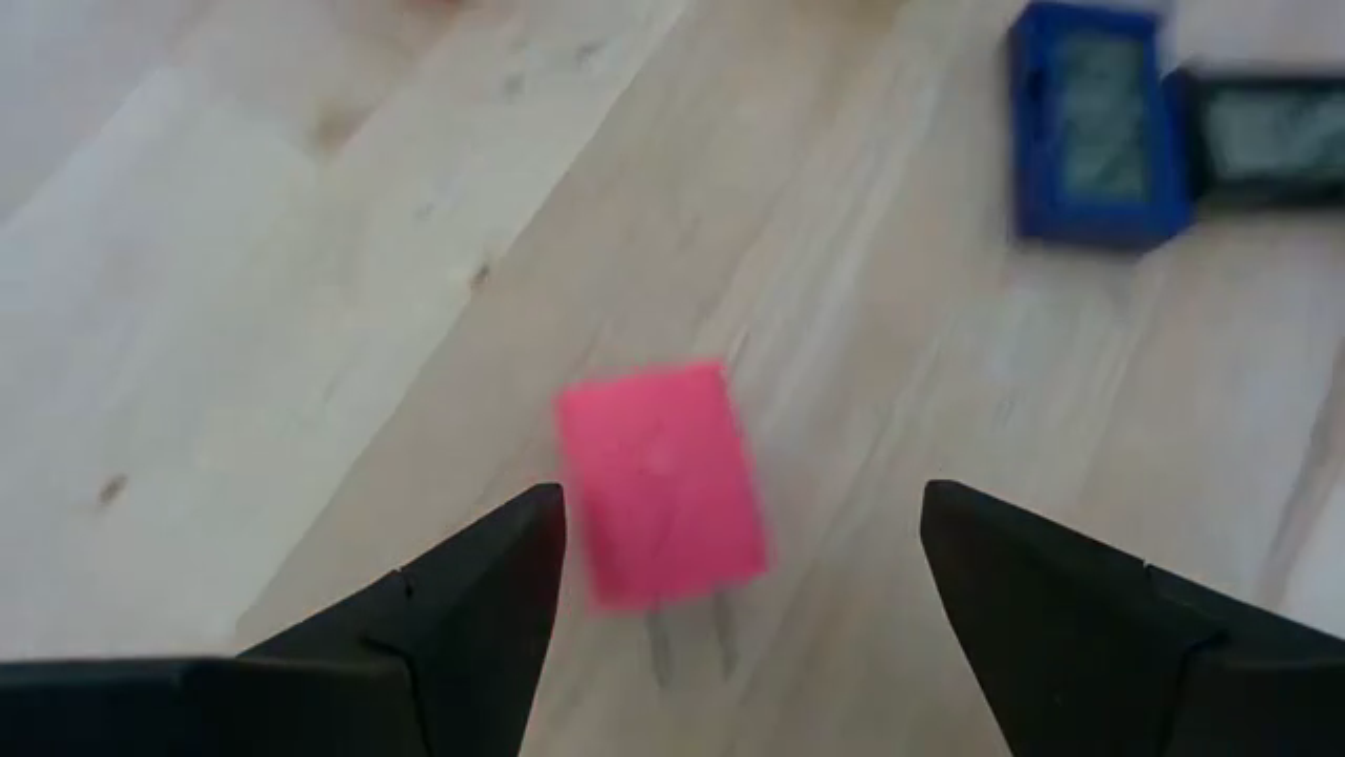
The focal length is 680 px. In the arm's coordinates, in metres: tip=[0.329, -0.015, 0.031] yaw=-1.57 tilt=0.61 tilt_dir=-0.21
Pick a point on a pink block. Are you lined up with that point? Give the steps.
Pink block: pixel (663, 484)
Where the gripper would land if lowered straight down: (731, 508)
Error right in the picture ≈ -0.012 m
Error up in the picture ≈ 0.003 m
Picture right, in the arm's axes = (cos(yaw), sin(yaw)) = (cos(-1.57), sin(-1.57)) = (0.001, -1.000)
Picture up, in the arm's axes = (-sin(yaw), cos(yaw)) = (1.000, 0.001)
Move = error right * picture right + error up * picture up = -0.012 * (0.001, -1.000) + 0.003 * (1.000, 0.001) = (0.003, 0.012) m
New position = tip + move = (0.329, -0.015) + (0.003, 0.012) = (0.332, -0.003) m
Length of the move = sqrt(0.003^2 + 0.012^2) = 0.012 m
Lined up (within 0.02 m)? 0.012 < 0.02, so yes
